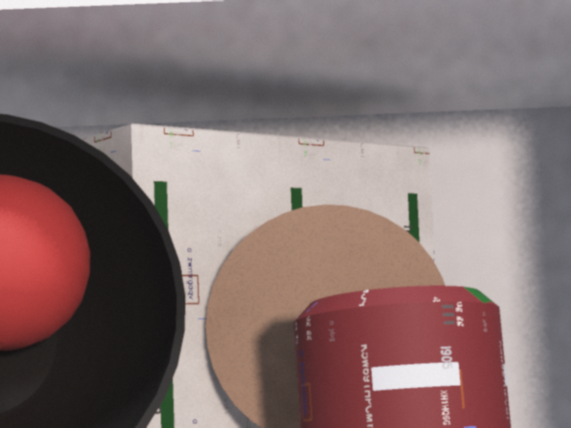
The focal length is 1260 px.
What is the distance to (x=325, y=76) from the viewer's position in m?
0.51

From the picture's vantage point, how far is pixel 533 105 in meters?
0.59

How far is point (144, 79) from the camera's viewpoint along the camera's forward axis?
0.50m

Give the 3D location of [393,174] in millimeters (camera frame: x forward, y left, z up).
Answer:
(536, -46, 17)

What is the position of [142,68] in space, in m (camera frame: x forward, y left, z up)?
(0.477, 0.054, 0.055)

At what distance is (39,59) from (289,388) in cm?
15.0

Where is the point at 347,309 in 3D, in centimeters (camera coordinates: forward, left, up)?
(39.5, -1.9, -3.0)

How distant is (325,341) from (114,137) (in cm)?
12.5

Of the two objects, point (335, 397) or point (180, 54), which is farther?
point (180, 54)

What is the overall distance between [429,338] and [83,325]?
0.455ft

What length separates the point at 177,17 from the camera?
0.40 meters

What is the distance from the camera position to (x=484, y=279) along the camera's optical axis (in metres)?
0.59

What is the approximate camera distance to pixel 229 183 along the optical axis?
484 millimetres

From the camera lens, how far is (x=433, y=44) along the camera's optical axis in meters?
0.46

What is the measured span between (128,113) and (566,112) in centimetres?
20.6

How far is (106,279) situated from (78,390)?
1.61 inches

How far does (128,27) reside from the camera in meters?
0.41

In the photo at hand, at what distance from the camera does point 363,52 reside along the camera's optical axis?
464 mm

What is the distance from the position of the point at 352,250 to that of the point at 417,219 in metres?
0.08
